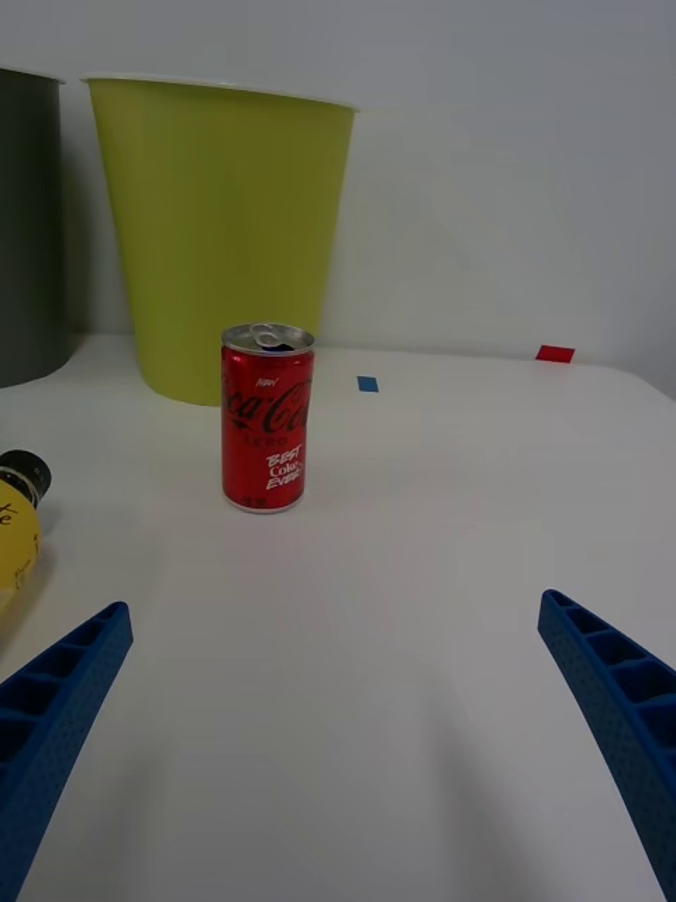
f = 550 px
What is the length of the can at <266, 419> at its widest or tallest, whichever is longer? Measure in millimeters. No need to be exact.
111 millimetres

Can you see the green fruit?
No

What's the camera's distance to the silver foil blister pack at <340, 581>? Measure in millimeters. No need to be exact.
Silver foil blister pack not visible

